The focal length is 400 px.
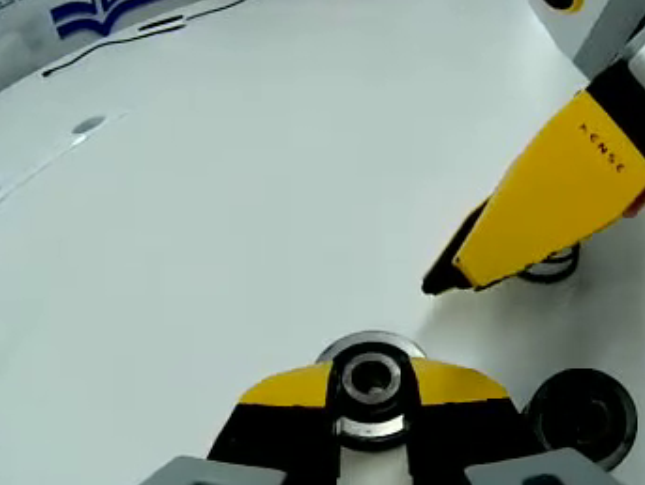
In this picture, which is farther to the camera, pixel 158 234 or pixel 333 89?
pixel 333 89

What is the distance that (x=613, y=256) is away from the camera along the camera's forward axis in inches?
6.59

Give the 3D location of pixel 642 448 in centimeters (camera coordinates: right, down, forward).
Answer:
(11.5, 8.5, 9.9)

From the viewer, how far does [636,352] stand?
0.419 ft

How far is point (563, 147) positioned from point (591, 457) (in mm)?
95

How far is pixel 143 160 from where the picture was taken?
294 millimetres

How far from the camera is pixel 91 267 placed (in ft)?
0.687

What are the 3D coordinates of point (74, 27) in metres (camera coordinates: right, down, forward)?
(-1.370, -1.063, 1.588)

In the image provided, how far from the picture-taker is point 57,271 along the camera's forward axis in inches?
8.23

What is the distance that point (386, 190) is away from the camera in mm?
232

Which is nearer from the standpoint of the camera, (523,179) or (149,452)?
(523,179)

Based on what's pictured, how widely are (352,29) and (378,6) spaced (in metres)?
0.185

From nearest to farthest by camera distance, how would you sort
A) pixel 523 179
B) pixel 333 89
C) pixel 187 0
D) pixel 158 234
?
pixel 523 179, pixel 158 234, pixel 333 89, pixel 187 0

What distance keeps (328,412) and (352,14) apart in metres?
0.677

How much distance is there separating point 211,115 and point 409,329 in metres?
0.272

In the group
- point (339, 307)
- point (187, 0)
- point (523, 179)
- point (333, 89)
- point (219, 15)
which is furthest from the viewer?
point (187, 0)

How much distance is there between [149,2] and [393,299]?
249.3 centimetres

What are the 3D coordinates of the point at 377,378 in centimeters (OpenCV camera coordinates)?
(1.8, 4.8, 13.1)

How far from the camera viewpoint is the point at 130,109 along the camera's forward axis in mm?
384

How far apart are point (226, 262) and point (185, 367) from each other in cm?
6.3

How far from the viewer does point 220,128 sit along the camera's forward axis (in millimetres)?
317

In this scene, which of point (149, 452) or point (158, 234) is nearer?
point (149, 452)

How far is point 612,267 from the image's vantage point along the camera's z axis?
0.534ft
